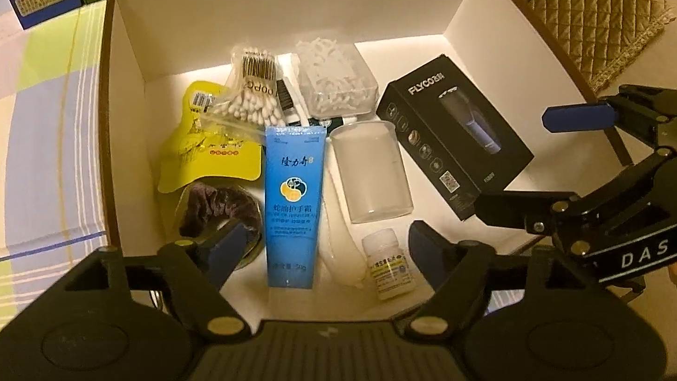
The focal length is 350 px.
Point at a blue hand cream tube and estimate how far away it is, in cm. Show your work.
Position in the image: (294, 204)
Edges: (289, 289), (296, 125)
Size in pixels = √((296 - 289)² + (289 - 125)²) = 164 px
True size ≈ 11.8 cm
Distance = focal length × true size / size in pixels = 350 × 11.8 / 164 = 25.2 cm
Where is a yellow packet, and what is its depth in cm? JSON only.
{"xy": [210, 143], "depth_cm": 24.0}
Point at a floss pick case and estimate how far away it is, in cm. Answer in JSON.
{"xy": [336, 78], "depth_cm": 28.0}
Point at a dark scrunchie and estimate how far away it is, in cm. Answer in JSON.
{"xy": [219, 208], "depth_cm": 21.3}
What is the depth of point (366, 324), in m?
0.06
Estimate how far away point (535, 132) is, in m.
0.29
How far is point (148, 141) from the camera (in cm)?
24.7
